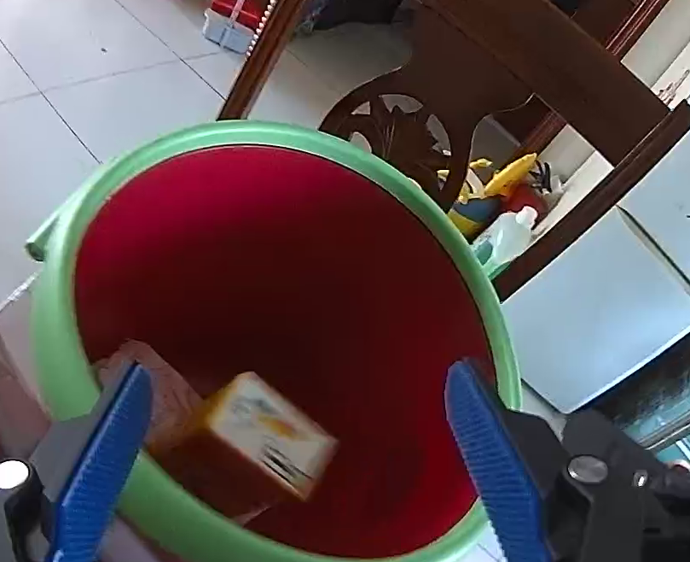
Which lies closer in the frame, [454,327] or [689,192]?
[454,327]

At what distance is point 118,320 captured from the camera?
277 mm

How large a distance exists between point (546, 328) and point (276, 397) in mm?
1380

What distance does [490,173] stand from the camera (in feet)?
6.126

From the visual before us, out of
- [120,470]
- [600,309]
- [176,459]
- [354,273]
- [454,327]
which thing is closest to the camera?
[120,470]

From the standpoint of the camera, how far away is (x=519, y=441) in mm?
91

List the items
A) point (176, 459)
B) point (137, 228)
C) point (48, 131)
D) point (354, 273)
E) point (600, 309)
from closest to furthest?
point (176, 459) < point (137, 228) < point (354, 273) < point (48, 131) < point (600, 309)

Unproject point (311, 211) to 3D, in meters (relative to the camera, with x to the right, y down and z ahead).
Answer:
(-0.021, -0.044, 0.327)

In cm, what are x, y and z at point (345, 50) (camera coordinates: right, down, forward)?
(1.3, -112.7, 241.5)

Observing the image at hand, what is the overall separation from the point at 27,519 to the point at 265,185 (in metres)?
0.261

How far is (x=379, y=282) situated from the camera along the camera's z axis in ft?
1.131

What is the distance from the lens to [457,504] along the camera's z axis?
23.3cm

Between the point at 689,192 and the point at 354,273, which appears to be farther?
the point at 689,192

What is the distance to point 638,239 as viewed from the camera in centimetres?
121.4

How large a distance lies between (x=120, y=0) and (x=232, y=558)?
7.191 ft

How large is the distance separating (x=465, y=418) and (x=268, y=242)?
0.805 feet

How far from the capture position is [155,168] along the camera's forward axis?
0.797 feet

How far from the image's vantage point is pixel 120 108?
1411mm

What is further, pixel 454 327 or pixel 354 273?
pixel 354 273

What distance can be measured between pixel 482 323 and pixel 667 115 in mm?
296

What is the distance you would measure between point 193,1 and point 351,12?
87.7 centimetres

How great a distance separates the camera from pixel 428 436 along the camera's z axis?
305 mm

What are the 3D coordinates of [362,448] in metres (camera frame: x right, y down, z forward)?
(0.013, 0.110, 0.333)
